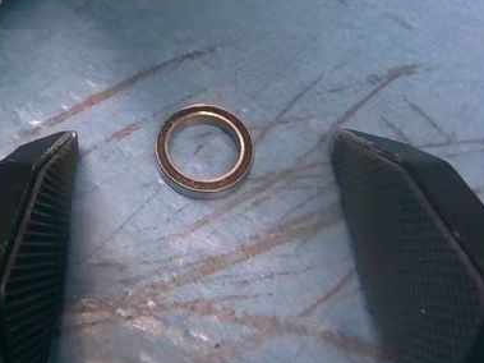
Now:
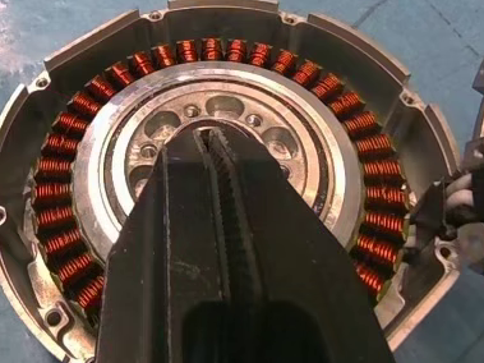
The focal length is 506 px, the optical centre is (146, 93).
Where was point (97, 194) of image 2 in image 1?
out of view
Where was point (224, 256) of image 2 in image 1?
on the gripper
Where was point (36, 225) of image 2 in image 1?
out of view
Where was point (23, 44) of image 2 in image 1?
out of view
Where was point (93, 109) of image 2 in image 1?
out of view
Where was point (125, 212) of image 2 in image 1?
out of view
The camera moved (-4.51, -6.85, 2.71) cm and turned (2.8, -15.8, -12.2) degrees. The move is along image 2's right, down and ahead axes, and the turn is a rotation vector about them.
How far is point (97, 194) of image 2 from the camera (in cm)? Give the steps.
Same point in image 1: out of view, so can't triangulate
Depth: about 10.5 cm
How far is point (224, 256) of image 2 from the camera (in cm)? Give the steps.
Same point in image 1: it moves with the camera, so can't triangulate
Depth: about 6.3 cm
